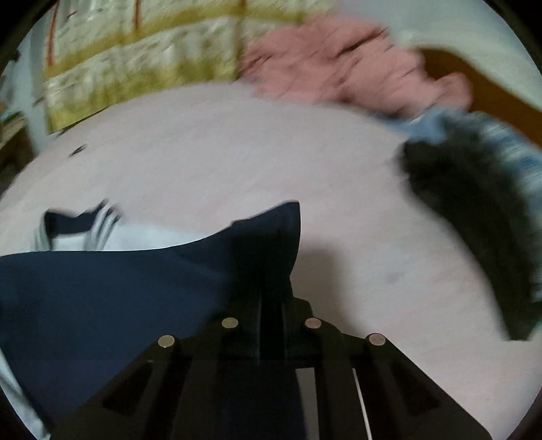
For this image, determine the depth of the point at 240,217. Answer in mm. 213mm
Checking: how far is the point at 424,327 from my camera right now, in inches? 5.2in
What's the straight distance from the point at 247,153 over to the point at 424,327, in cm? 31.5cm
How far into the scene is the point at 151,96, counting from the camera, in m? 0.659m
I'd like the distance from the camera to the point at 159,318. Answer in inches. 5.3in
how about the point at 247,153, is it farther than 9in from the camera yes
